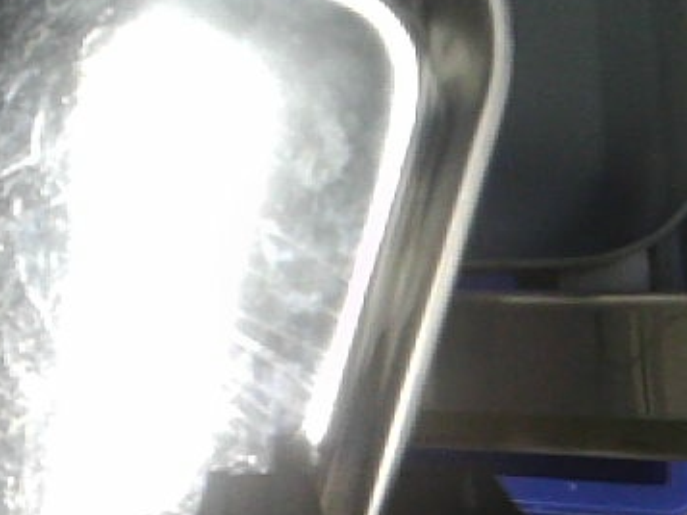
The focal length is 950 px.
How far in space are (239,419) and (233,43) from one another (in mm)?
59

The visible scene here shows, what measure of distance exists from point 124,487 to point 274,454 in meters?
0.02

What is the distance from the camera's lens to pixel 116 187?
15.0cm

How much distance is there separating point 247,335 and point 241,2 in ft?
0.17

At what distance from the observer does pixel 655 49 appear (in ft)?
0.95

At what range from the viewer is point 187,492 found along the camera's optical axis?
5.62 inches

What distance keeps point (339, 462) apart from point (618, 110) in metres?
0.19

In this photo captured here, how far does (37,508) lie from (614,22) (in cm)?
22.8

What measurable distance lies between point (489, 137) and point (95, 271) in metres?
0.07

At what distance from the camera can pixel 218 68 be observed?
150 millimetres

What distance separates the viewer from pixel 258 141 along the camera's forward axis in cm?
14.8

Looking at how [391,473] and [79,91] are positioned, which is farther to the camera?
[79,91]

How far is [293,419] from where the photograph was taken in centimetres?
14.0

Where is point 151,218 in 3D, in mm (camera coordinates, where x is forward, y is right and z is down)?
(149, -30, -6)

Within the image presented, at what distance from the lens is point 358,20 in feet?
0.49

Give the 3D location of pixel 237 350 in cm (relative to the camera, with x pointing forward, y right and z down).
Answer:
(14.6, -1.6, 1.4)

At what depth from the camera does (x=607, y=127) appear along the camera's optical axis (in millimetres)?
283

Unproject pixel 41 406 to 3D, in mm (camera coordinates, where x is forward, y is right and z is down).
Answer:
(147, -47, 23)

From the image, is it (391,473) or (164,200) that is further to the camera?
(164,200)

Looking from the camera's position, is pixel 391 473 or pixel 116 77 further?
pixel 116 77

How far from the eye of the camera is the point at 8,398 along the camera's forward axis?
14.8 cm
